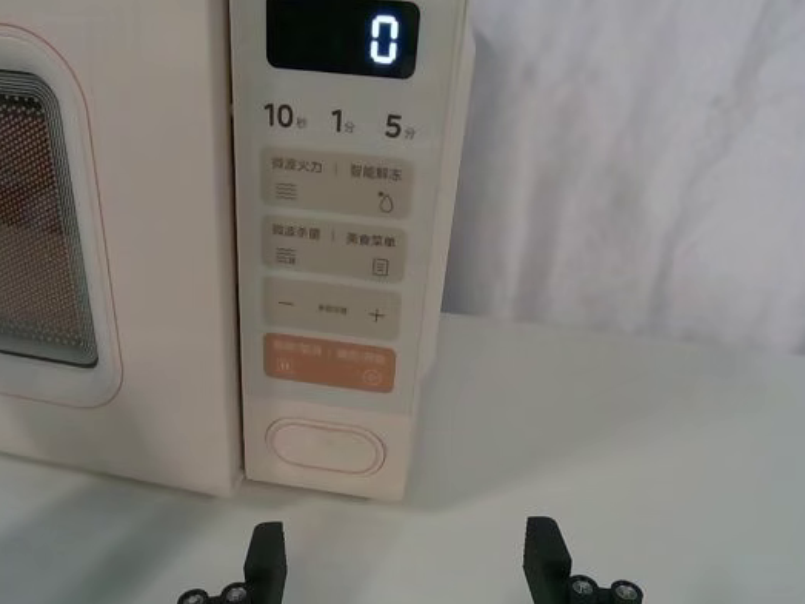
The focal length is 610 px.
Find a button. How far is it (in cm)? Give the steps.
Pixel: (310, 444)
Endpoints: (267, 438), (384, 455)
Span in the image = sqrt((384 - 267)^2 + (455 - 438)^2) = 118 px
Real span ≈ 5.6 cm
Depth = focal length * real span / span in the image = 610 * 5.6 / 118 = 28.9 cm
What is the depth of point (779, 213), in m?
0.52
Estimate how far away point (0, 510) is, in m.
0.29
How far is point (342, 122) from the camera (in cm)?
21.7
